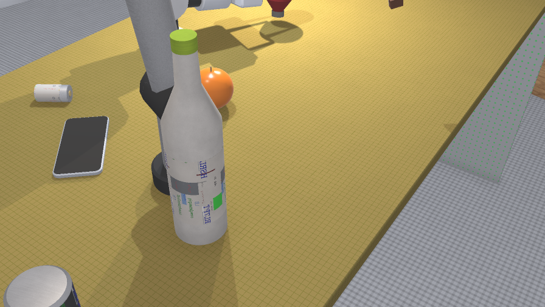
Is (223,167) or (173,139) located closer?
(173,139)

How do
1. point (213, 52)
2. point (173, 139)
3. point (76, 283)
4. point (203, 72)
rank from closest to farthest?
point (173, 139), point (76, 283), point (203, 72), point (213, 52)

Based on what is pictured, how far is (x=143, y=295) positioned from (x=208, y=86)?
0.41 meters

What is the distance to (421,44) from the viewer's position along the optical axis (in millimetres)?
1241

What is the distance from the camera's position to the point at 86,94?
105.5cm

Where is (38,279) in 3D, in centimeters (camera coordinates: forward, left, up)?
(55.5, 24.0, -12.9)

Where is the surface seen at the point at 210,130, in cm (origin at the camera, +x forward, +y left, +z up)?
(64.7, 7.5, 2.7)

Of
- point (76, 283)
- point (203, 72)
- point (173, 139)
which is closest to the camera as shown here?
point (173, 139)

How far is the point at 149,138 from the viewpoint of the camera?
946 mm

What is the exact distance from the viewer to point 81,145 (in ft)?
3.00

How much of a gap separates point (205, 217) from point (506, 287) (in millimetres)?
1421

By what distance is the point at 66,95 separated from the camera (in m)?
1.01

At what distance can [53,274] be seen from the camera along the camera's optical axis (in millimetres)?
560

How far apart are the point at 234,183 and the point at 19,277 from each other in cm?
37.1

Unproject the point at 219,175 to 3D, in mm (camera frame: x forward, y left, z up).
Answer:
(700, 69, -28)

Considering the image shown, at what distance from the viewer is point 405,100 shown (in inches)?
41.60

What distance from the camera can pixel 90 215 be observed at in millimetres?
798

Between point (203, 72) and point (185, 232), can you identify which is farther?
point (203, 72)

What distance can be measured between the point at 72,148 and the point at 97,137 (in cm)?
4.7

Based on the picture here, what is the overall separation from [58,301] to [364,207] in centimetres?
45.8

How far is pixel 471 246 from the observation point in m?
1.93

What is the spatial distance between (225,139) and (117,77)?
1.033 feet
